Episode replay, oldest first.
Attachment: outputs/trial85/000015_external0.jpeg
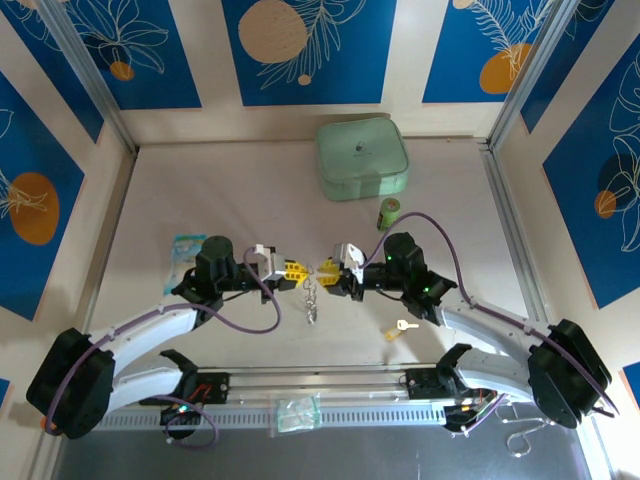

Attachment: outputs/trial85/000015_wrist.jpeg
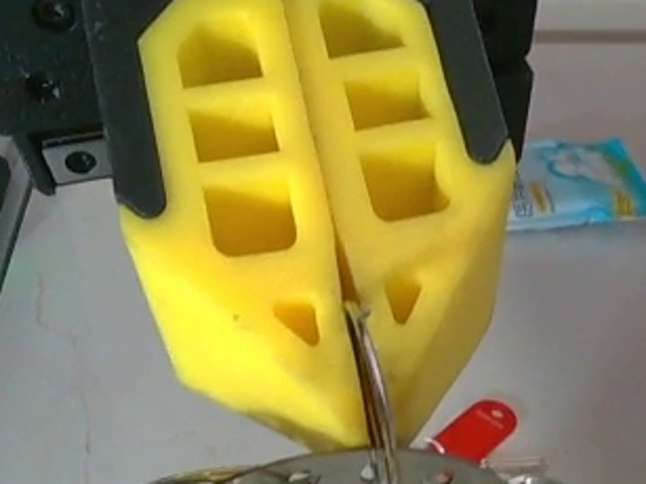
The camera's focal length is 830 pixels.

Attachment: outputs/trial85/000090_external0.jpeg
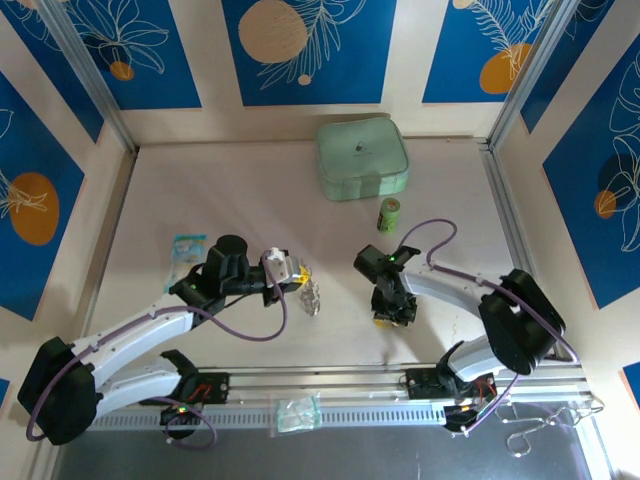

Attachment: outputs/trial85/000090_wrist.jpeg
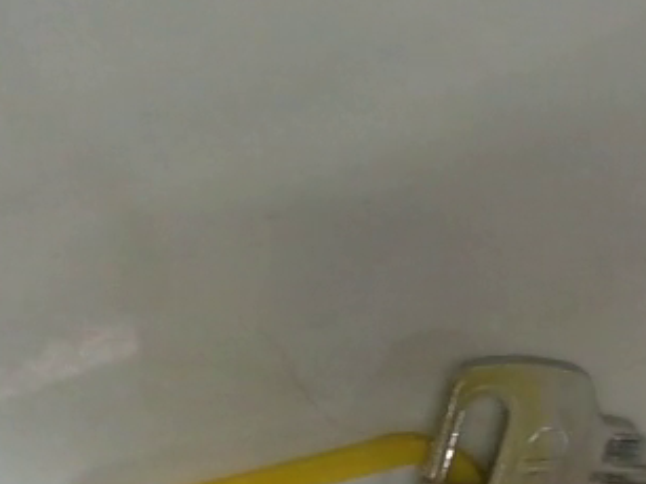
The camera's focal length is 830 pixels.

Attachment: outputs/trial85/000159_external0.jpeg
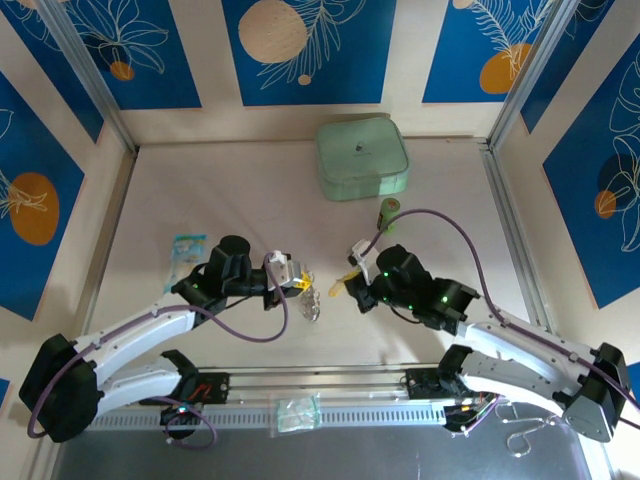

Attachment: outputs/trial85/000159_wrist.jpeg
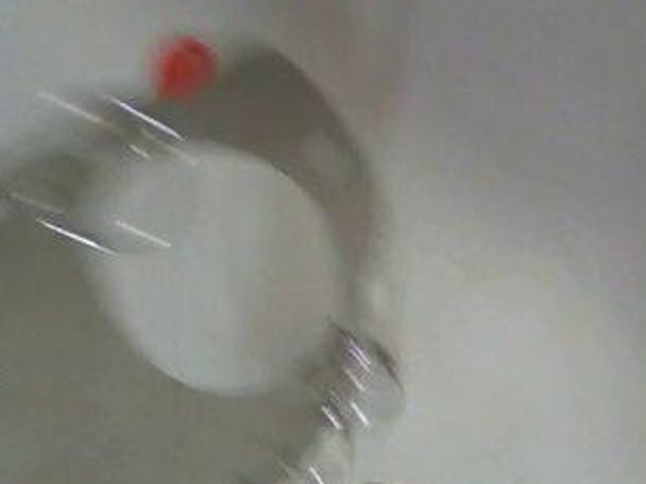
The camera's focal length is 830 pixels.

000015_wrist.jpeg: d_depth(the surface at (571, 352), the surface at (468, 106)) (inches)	11
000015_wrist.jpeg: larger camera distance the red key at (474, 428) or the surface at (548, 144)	surface at (548, 144)
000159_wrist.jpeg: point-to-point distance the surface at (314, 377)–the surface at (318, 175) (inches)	3
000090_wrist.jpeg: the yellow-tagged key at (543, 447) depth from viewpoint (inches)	4
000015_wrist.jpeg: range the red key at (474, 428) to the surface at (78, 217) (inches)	10
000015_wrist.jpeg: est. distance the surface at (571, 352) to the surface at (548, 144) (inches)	7
